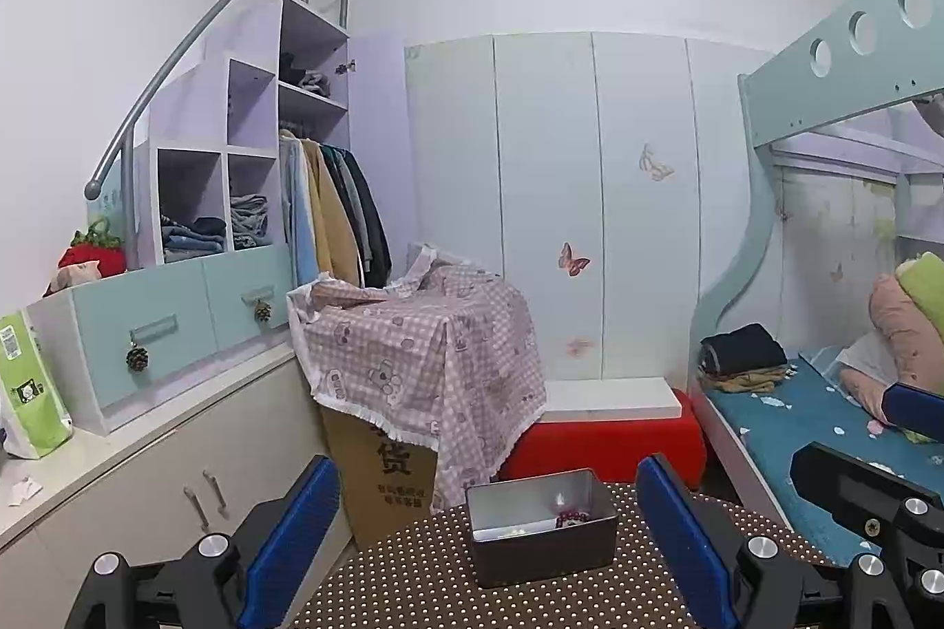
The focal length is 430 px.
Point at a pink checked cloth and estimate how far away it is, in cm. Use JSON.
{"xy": [421, 354], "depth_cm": 99.4}
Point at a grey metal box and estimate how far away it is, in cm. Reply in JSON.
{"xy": [545, 543], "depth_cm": 36.7}
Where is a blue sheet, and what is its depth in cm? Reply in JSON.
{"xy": [834, 429], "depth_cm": 100.0}
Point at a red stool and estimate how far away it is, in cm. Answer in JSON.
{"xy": [600, 443], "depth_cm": 145.1}
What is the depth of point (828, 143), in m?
1.22
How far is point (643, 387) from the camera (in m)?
1.61
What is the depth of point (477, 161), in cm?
157.1
